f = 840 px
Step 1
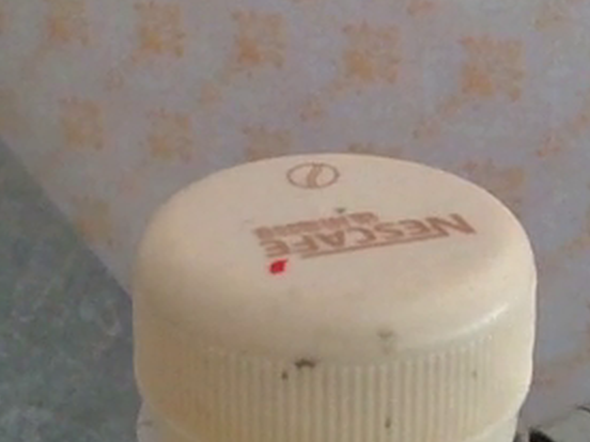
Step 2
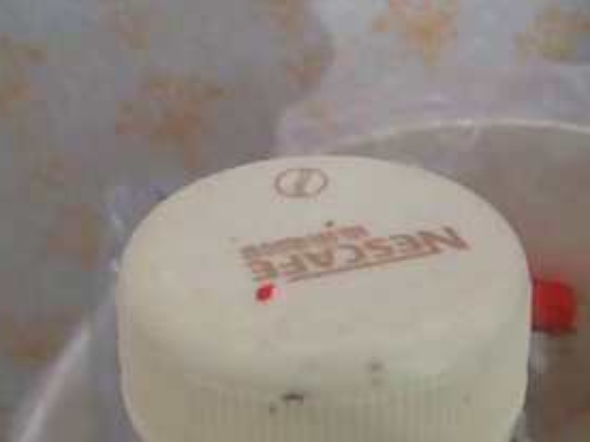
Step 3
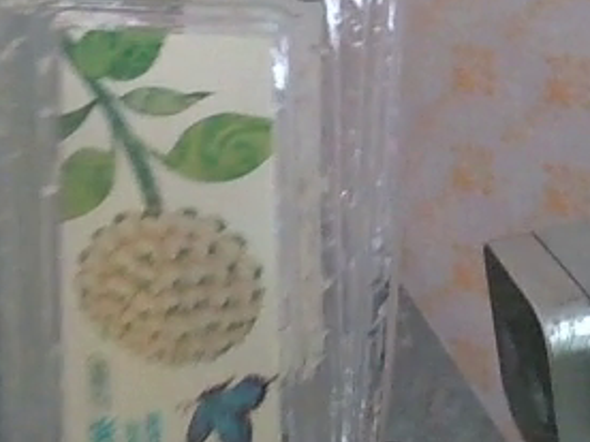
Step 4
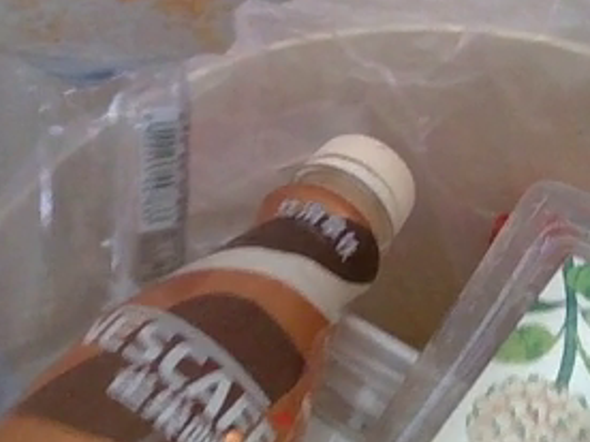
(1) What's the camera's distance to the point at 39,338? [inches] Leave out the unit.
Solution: 8.9
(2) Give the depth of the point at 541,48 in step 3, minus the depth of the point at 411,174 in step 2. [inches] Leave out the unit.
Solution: 25.1
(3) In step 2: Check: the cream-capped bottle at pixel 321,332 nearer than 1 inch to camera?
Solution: No
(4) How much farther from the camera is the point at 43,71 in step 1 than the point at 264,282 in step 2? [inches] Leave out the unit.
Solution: 27.7
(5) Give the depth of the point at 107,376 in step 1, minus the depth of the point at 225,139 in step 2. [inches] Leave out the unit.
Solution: 7.8
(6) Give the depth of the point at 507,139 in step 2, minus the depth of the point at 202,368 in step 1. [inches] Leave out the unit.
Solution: 8.5
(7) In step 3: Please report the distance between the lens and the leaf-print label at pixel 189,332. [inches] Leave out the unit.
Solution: 4.2
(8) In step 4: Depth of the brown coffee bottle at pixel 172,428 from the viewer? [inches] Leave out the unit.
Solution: 6.1
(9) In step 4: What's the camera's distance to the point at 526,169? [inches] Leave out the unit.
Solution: 10.6
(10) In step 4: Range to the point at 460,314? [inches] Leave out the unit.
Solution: 6.2
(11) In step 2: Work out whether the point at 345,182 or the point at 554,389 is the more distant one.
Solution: point at 554,389
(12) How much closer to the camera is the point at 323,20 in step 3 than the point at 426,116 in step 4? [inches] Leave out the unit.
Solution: 6.1
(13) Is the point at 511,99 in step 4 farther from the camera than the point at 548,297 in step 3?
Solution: Yes
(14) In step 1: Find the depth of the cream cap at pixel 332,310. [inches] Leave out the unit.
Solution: 2.4
